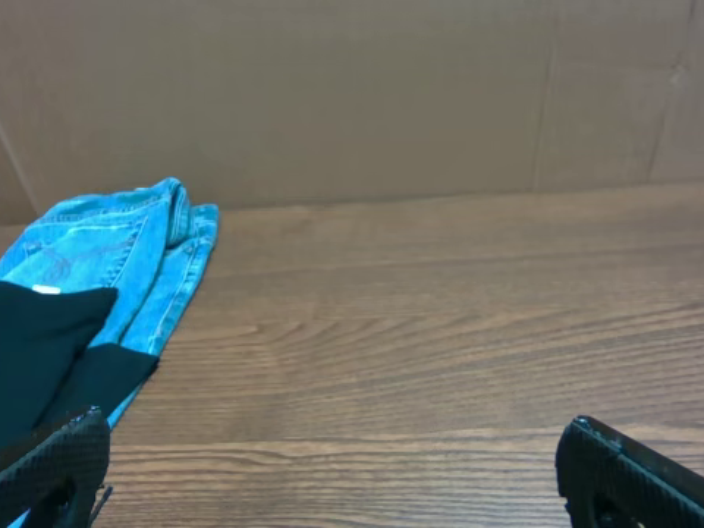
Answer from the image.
Question: What's the z-distance of the small white tag at 47,291 from the camera in inches? Reply in plain English.
Answer: 16.6 inches from the camera.

Question: What's the z-distance of the spot at pixel 640,244 from the camera in inches? Reply in plain English.
Answer: Looks like 19.0 inches.

Question: Can you see whether the spot at pixel 351,272 or the spot at pixel 424,352 is farther from the camera? Reply in plain English.
Answer: I'd go with the spot at pixel 351,272.

Question: Distance of the spot at pixel 512,185 from camera < 10 inches? Yes or no?
Answer: no

Question: Find the distance between the spot at pixel 104,253 and the camera. Give it in inches. Reply in plain English.
Answer: Around 18.7 inches.

Question: If you stretched a string from the small white tag at 47,291 straight to the spot at pixel 104,253, how long would it be in inches? Reply in plain English.
Answer: Straight line: 2.7 inches.

Question: Please give distance of the spot at pixel 640,244 from the spot at pixel 512,185. Give it in inches. Reply in plain English.
Answer: The distance is about 6.9 inches.

Question: Next, the distance between the spot at pixel 632,160 and the spot at pixel 424,352. Give it in inches. Reply in plain English.
Answer: 16.7 inches

